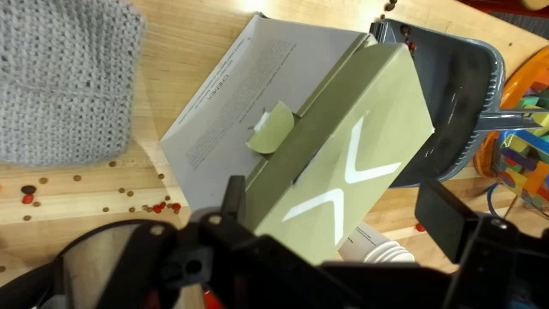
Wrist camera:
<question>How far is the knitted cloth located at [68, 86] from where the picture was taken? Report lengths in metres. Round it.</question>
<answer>about 0.23m</answer>
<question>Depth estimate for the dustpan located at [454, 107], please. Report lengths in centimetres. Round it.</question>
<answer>about 51cm</answer>
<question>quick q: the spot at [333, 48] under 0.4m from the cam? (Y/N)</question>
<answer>Y</answer>
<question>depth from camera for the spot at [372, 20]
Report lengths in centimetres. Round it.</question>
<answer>about 37cm</answer>
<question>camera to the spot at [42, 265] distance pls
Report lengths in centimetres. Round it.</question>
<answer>about 31cm</answer>
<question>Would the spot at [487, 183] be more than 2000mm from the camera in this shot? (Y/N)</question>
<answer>N</answer>
